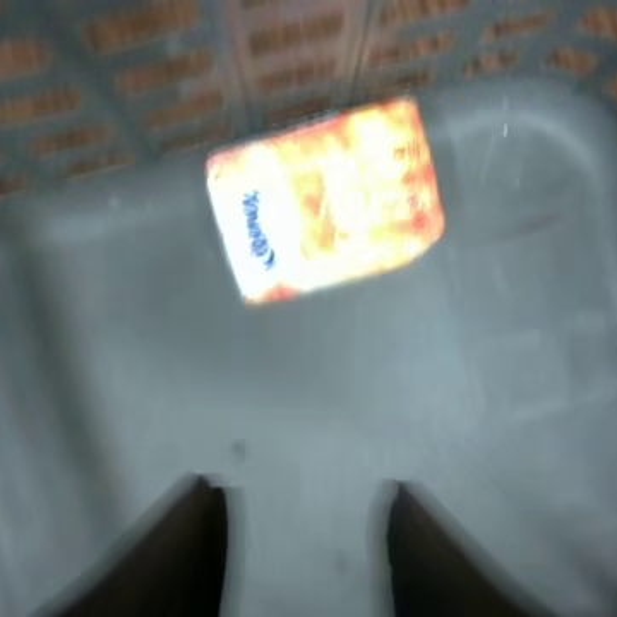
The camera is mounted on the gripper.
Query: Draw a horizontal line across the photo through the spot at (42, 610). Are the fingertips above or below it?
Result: above
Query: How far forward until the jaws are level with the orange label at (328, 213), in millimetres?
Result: 118 mm
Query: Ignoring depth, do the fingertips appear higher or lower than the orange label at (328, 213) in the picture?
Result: lower
